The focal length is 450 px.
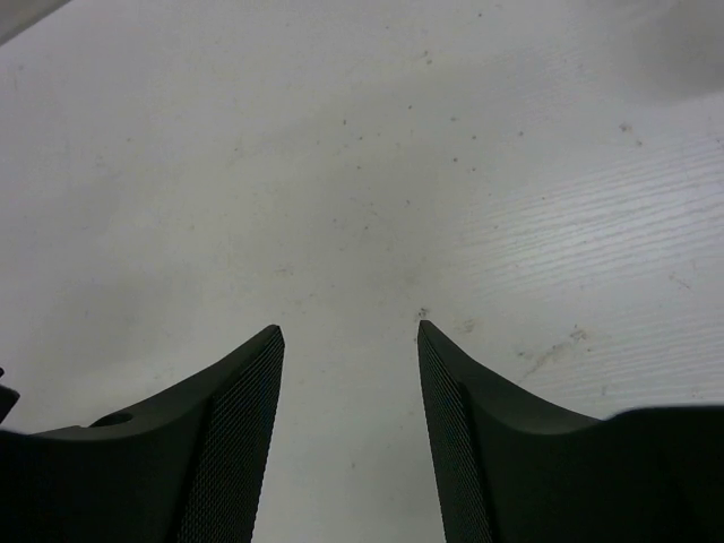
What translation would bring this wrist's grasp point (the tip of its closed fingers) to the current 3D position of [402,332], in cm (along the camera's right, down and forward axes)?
(3.1, 2.0, 15.8)

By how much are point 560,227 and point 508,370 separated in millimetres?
95

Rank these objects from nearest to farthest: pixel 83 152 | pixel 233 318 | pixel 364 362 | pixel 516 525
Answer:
1. pixel 516 525
2. pixel 364 362
3. pixel 233 318
4. pixel 83 152

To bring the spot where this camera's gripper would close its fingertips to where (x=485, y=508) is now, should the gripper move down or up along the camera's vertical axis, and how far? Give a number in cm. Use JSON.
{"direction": "down", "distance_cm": 1.8}

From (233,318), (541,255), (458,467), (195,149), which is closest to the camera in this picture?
(458,467)

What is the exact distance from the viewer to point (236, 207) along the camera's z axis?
372mm

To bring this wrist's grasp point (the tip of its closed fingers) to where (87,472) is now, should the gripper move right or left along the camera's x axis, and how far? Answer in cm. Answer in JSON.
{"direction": "left", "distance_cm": 2.6}

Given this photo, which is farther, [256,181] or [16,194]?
[16,194]

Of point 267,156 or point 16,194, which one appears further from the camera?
point 16,194

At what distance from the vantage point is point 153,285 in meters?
0.398

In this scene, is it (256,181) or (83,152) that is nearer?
(256,181)

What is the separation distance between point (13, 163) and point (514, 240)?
550 millimetres

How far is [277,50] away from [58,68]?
29.2 centimetres

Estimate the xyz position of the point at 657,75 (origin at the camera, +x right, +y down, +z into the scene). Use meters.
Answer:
(0.177, -0.121, 0.265)

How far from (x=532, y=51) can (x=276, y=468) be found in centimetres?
34.6

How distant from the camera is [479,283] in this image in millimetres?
292

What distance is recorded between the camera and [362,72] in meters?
0.342

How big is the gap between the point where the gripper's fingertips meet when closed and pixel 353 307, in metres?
0.174

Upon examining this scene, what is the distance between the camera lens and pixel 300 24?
369mm

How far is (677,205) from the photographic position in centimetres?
25.4

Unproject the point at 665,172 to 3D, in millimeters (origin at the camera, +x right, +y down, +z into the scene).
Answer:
(177, -60, 258)

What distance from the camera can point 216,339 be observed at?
0.365m

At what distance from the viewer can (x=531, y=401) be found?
8.4cm

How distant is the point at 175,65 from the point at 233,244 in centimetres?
19.5

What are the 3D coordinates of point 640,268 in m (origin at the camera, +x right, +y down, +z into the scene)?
(0.162, -0.004, 0.258)

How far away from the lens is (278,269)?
35.0 cm

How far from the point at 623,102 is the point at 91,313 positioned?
471 mm
